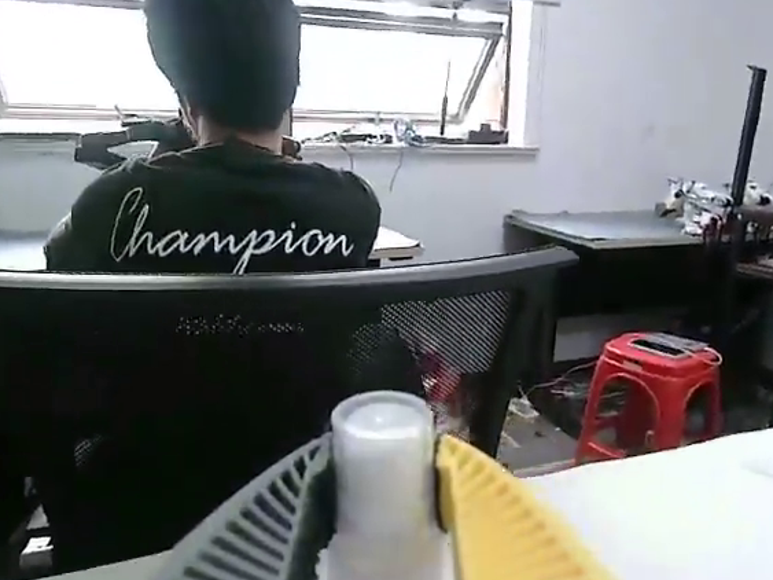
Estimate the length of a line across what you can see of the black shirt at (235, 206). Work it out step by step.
True size ≈ 37.4 cm
Edges: (75, 204), (380, 209)
Size in the image = sqrt((380 - 75)^2 + (209 - 204)^2) = 305 px
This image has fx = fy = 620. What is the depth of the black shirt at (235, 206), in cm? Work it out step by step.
Depth = focal length * true size / size in the image = 620 * 37.4 / 305 = 76.0 cm
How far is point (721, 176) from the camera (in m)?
2.508
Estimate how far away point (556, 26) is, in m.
2.148
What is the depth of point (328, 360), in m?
0.539
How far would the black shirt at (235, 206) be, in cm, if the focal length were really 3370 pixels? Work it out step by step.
Depth = focal length * true size / size in the image = 3370 * 37.4 / 305 = 413.2 cm
